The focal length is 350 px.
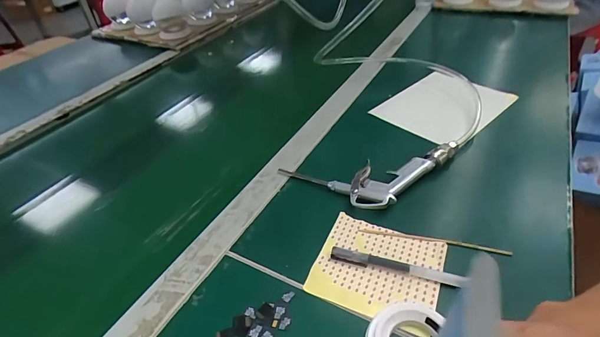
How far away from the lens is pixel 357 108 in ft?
1.820

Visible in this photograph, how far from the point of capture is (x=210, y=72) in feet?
3.190

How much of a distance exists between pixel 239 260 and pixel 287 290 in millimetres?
61

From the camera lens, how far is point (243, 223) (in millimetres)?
395

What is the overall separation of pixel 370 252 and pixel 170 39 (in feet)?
2.464

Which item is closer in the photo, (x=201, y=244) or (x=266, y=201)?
(x=201, y=244)

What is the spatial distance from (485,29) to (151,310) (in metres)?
1.066

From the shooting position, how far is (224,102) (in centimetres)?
108.4

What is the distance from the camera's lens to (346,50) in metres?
0.575

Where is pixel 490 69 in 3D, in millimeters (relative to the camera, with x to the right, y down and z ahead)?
(614, -319, 1141)

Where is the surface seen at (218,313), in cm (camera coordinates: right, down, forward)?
(-7.2, 12.8, 31.2)

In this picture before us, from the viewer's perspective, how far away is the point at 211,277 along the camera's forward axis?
342 millimetres

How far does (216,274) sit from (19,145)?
462 millimetres

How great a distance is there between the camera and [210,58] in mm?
922

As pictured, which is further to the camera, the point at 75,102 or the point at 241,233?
the point at 75,102

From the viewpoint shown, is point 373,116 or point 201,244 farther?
point 373,116

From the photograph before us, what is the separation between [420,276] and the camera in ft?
1.060

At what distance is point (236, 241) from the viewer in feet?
1.219

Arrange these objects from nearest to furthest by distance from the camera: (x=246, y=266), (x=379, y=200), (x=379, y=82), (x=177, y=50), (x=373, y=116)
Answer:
1. (x=246, y=266)
2. (x=379, y=200)
3. (x=373, y=116)
4. (x=379, y=82)
5. (x=177, y=50)

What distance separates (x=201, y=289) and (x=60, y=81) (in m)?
1.713

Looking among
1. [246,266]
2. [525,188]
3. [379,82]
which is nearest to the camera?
[246,266]

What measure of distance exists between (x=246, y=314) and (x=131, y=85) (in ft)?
1.974

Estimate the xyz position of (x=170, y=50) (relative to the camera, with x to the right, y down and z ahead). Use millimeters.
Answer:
(-305, -277, 829)
